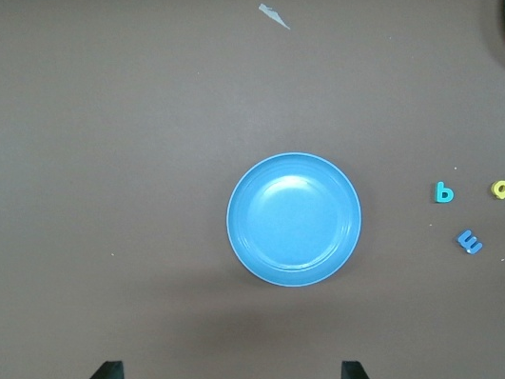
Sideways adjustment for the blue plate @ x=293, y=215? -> Right: 65 millimetres.
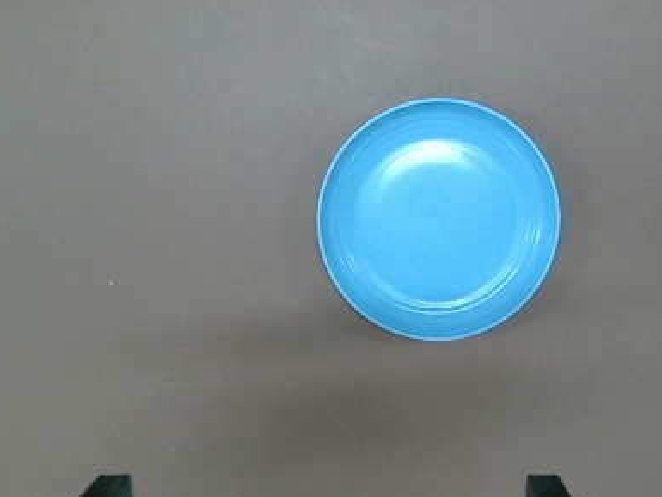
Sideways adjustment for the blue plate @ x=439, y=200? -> Right: 64 millimetres.
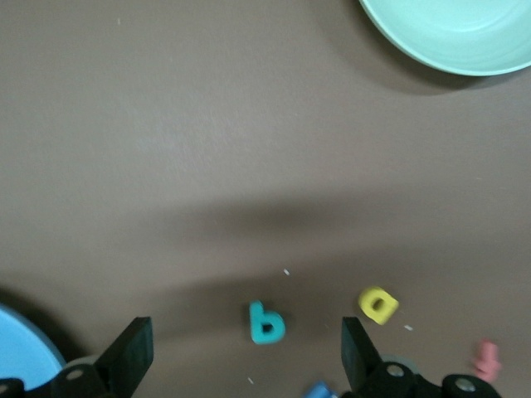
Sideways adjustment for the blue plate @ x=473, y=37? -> Right: 164 millimetres.
